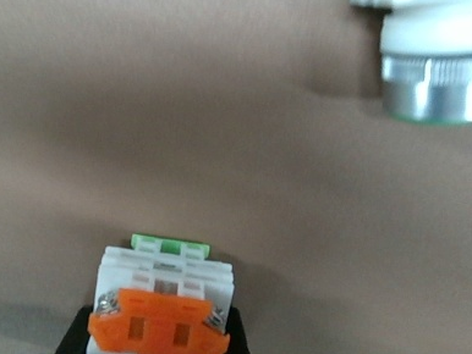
Distance from the claw tips to the orange-faced white switch at pixel (157, 327) is estimated at 50 millimeters.
